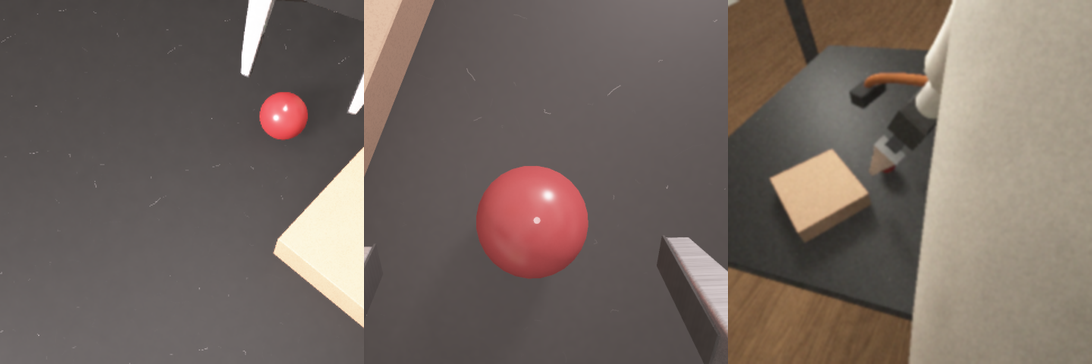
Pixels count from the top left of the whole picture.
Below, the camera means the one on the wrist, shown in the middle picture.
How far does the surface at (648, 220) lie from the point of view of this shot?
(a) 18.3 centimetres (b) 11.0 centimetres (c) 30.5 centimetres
(a)
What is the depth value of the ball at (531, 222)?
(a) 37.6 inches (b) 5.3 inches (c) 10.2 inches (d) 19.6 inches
(b)
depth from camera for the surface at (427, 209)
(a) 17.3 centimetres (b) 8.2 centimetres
(a)
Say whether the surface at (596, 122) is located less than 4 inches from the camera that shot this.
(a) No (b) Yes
(a)
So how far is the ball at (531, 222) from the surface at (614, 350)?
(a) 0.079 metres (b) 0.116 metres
(a)
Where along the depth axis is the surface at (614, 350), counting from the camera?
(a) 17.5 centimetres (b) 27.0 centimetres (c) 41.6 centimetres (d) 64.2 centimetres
(a)
